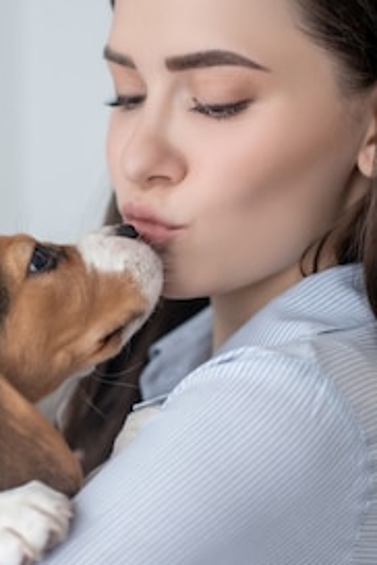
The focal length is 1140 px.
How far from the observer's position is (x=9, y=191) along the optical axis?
5.24ft

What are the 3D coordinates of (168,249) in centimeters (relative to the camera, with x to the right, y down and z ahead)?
(-2, -3, 112)

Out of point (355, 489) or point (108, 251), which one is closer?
point (355, 489)

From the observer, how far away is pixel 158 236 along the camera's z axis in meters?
1.12

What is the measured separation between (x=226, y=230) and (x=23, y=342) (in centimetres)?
28

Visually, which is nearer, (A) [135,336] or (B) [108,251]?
(B) [108,251]

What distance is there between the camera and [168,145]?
1023 millimetres

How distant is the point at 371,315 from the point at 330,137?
6.7 inches

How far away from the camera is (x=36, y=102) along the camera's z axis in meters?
1.68

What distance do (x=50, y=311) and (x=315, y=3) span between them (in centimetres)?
42

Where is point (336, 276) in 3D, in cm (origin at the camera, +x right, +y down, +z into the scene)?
(13, 0, 105)

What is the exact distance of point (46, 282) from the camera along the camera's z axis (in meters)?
1.24

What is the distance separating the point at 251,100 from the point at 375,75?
0.54 ft

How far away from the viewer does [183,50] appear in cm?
98

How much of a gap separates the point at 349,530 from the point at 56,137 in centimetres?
98

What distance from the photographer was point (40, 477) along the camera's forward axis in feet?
3.20

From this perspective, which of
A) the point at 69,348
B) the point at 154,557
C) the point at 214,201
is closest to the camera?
the point at 154,557

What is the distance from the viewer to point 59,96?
175cm

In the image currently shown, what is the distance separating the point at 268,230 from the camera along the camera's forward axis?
1.08 metres

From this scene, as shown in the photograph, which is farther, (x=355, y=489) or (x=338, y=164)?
(x=338, y=164)

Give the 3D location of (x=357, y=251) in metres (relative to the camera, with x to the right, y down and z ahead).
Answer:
(0.17, -0.03, 1.14)

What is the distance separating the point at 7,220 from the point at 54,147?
0.61ft

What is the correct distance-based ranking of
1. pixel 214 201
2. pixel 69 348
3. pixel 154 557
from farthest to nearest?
pixel 69 348 > pixel 214 201 > pixel 154 557
